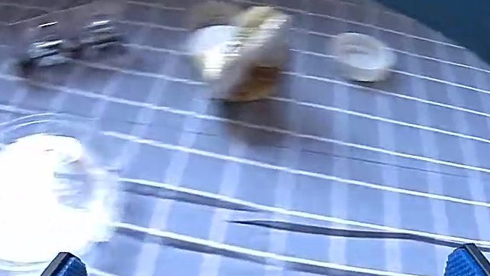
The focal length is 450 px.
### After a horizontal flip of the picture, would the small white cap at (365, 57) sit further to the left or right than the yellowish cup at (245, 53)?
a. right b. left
b. left

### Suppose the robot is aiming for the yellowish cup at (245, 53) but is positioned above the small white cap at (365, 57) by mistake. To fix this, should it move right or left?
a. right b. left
b. left

